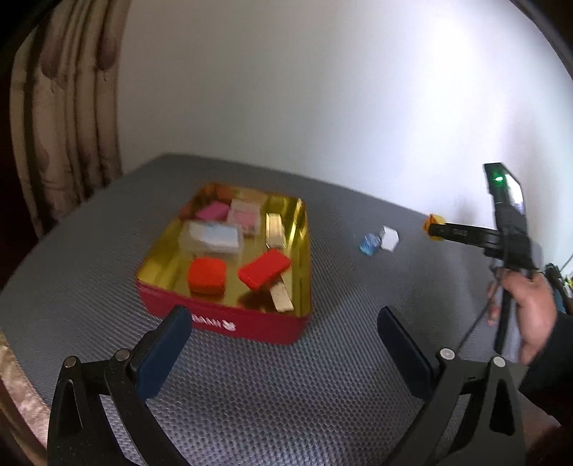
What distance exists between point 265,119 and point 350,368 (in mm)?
585

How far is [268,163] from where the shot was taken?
0.61m

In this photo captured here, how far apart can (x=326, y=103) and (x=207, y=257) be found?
476mm

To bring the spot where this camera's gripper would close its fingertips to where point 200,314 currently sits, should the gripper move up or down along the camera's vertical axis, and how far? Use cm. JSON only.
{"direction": "down", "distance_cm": 3.9}

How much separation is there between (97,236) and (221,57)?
0.54 metres

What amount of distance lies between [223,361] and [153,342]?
16.2cm

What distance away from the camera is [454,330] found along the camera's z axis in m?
0.28

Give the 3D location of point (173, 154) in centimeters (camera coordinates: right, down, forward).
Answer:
(-36.8, -28.5, 61.2)

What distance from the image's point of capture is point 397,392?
0.20m

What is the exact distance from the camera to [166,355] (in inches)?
2.91

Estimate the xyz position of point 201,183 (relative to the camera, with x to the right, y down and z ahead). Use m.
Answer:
(-0.199, -0.137, 0.482)

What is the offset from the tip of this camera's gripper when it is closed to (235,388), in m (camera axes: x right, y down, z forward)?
(-0.051, 0.114, 0.053)

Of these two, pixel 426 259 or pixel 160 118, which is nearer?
pixel 426 259

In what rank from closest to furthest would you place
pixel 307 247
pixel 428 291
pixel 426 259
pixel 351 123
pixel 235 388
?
pixel 235 388
pixel 307 247
pixel 428 291
pixel 426 259
pixel 351 123

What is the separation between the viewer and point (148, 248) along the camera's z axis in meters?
0.30

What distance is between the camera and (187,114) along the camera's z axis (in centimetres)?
53.8

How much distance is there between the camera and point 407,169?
541 millimetres

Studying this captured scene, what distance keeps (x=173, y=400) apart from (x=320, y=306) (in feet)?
0.71

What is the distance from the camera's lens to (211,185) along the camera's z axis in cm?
37.3

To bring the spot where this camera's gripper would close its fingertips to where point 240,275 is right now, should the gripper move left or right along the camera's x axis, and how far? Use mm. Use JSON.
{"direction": "left", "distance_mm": 52}

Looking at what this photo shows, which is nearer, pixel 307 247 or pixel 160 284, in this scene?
pixel 160 284

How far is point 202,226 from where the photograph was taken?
0.987 ft

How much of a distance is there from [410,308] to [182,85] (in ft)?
2.59

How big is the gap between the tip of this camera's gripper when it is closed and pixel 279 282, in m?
0.14

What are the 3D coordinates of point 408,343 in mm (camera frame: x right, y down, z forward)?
(49, 41, 72)

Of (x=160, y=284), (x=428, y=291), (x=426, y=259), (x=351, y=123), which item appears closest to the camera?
(x=160, y=284)

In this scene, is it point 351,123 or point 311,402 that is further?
point 351,123
